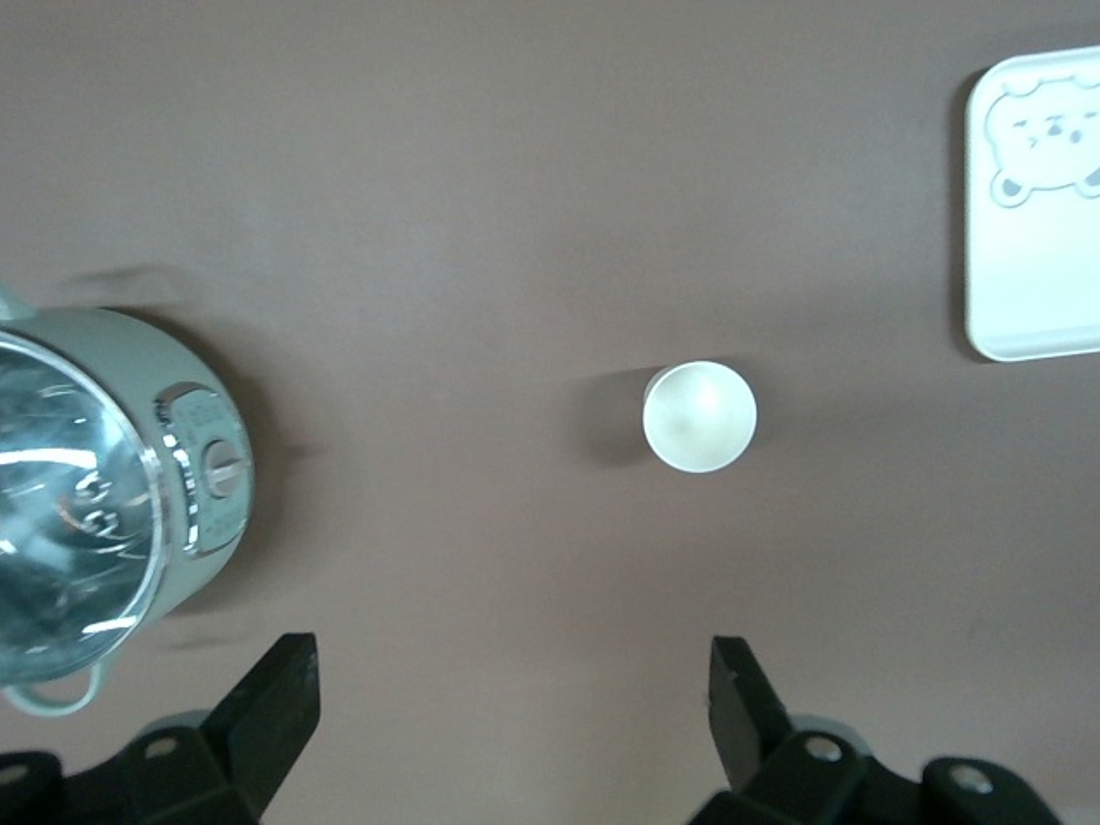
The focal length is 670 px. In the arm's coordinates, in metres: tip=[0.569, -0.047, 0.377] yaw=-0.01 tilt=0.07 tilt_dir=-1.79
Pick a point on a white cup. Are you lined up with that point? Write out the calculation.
White cup: at (700, 404)
Where the gripper would land: (549, 424)
Offset right in the image ≈ 0.121 m
Offset up in the image ≈ 0.015 m
Image right, in the arm's axes = (cos(yaw), sin(yaw)) = (cos(-0.01), sin(-0.01)) = (1.000, -0.010)
Image up, in the arm's axes = (-sin(yaw), cos(yaw)) = (0.010, 1.000)
Move = offset right * image right + offset up * image up = 0.121 * (1.000, -0.010) + 0.015 * (0.010, 1.000) = (0.121, 0.014) m
New position = tip + move = (0.569, -0.047) + (0.121, 0.014) = (0.690, -0.033) m
Length of the move = sqrt(0.121^2 + 0.014^2) = 0.122 m
Lined up (within 0.02 m)? 0.122 >= 0.02, so no
